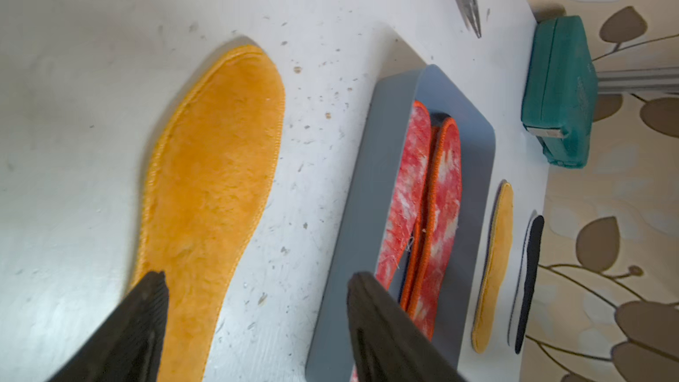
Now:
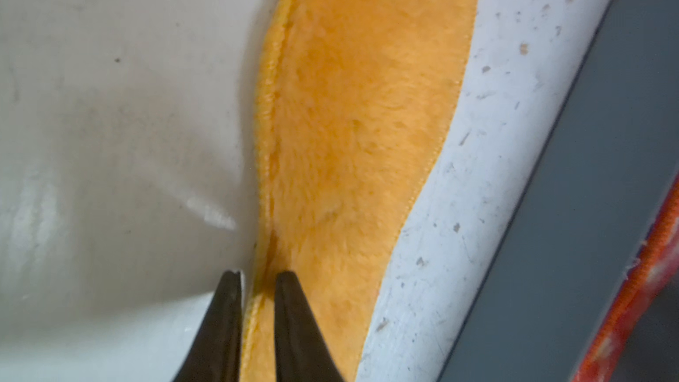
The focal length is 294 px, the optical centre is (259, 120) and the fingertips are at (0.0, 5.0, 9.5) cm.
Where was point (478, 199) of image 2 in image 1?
[316, 206]
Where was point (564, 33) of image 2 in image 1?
[350, 106]
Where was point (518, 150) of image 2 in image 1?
[336, 174]
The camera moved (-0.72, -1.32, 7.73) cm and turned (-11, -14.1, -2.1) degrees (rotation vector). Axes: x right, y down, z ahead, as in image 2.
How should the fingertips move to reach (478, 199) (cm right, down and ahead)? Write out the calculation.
Match in image 1: (316, 206)
Lens distortion: small
Corrected for the turn = (316, 206) rotated by (11, 14.1, 2.1) degrees = (390, 155)
Parallax in x = 390 - 478 = -88 px
Pixels from centre = 390 - 259 = 131 px
Depth = (focal length * move right - pixels from centre * move ahead) / parallax = (294 * (-0.72) - 131 * 7.73) / (-88) = (-211.68 - 1012.63) / (-88) = -1224.31 / (-88) = 13.9 cm
Right of the camera = (x - centre x) * depth / focal length = (478 - 259) * 13.9 / 294 = 10.4 cm
Down from the camera = (y - centre y) * depth / focal length = (199 - 120) * 13.9 / 294 = 3.7 cm
Offset = (right, down, depth) - fingertips = (10.4, 3.7, 13.9) - (0.0, 5.0, 9.5) = (10.4, -1.3, 4.4) cm
Is that point where the fingertips would close? no
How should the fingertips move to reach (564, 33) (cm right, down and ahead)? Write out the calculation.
Match in image 1: (350, 106)
Lens distortion: small
Corrected for the turn = (350, 106) rotated by (11, 14.1, 2.1) degrees = (444, 48)
Parallax in x = 444 - 564 = -120 px
Pixels from centre = 444 - 259 = 185 px
Depth = (focal length * move right - pixels from centre * move ahead) / parallax = (294 * (-0.72) - 185 * 7.73) / (-120) = (-211.68 - 1430.05) / (-120) = -1641.73 / (-120) = 13.7 cm
Right of the camera ~ 14.3 cm
Down from the camera ~ -3.8 cm
Offset = (right, down, depth) - fingertips = (14.3, -3.8, 13.7) - (0.0, 5.0, 9.5) = (14.3, -8.8, 4.2) cm
Is that point where the fingertips would close? no
